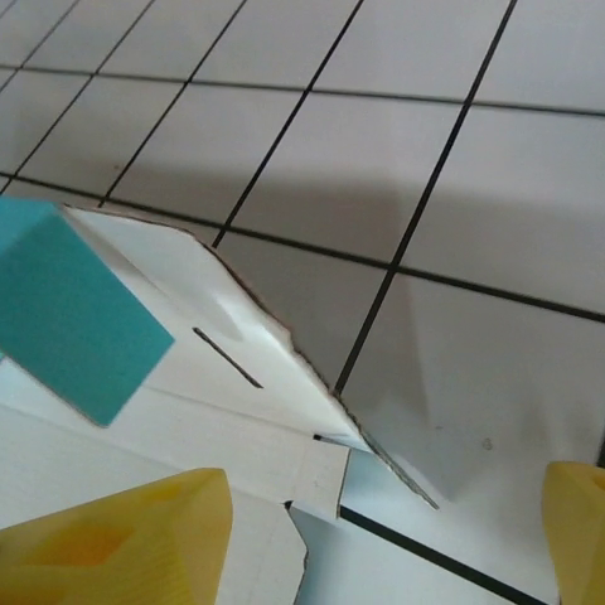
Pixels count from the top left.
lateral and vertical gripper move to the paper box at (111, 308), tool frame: Left: 0.055 m, up: 0.028 m
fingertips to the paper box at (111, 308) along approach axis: 0.021 m
